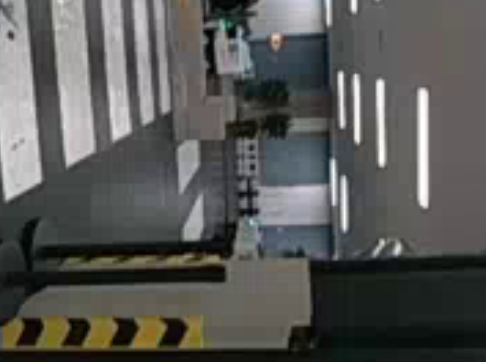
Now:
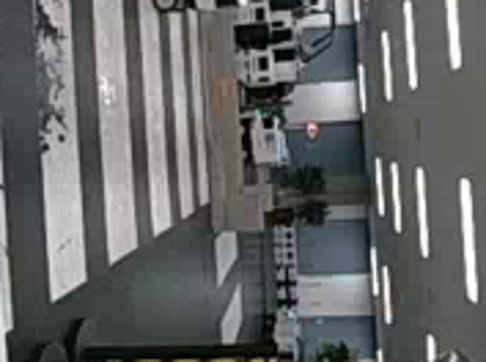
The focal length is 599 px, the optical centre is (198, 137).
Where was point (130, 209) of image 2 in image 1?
[87, 114]
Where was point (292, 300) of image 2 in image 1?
[253, 209]
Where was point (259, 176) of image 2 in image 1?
[222, 87]
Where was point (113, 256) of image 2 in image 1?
[70, 159]
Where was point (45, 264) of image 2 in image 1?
out of view
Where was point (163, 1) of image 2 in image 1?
out of view
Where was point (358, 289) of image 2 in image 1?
[317, 199]
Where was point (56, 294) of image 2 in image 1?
[10, 194]
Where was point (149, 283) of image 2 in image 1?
[108, 188]
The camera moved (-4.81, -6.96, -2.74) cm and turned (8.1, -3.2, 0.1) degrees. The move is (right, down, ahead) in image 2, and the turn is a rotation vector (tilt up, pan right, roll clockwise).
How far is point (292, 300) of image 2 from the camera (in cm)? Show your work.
In image 1: (253, 209)
Lens distortion: small
Without the rotation = (253, 209) rotated by (-8.1, 3.2, -0.1) degrees = (289, 298)
Parallax in x = 289 − 292 = -3 px, too small to triangulate
Depth by eye ≈ 1373.3 cm
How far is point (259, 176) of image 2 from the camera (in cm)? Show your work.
In image 1: (222, 87)
Lens distortion: small
Without the rotation = (222, 87) rotated by (-8.1, 3.2, -0.1) degrees = (256, 172)
Parallax in y = 172 − 176 = -4 px, too small to triangulate
Depth by eye ≈ 1012.0 cm
